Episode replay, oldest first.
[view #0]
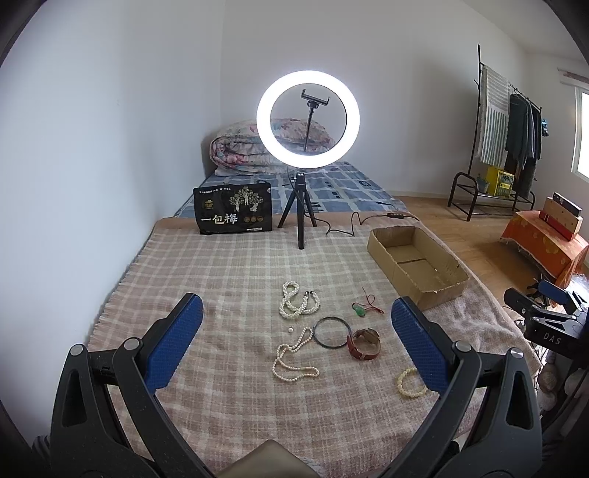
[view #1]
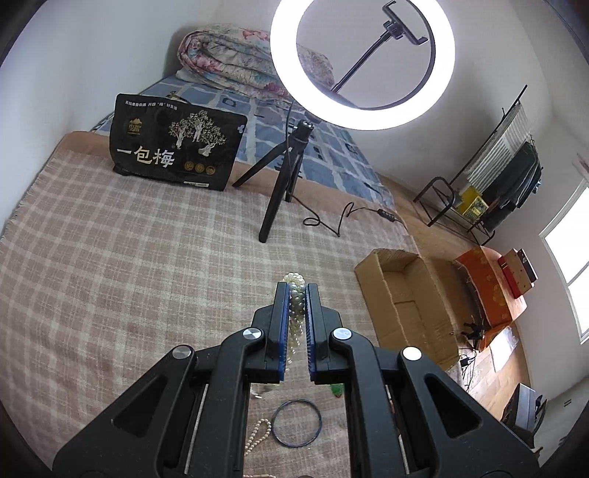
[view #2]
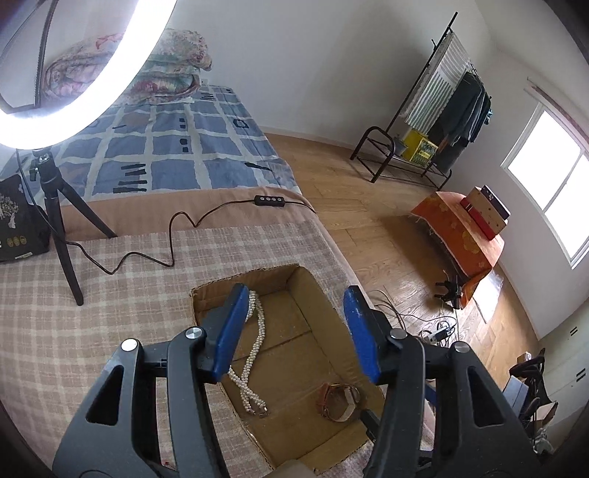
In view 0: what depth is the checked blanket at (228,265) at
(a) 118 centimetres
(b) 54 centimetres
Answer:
(b)
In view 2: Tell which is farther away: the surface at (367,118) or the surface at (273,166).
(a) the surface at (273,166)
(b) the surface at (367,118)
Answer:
(b)
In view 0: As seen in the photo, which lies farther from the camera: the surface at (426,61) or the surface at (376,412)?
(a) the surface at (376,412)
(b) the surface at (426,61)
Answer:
(b)
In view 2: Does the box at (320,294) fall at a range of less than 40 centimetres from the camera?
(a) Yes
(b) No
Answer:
(a)
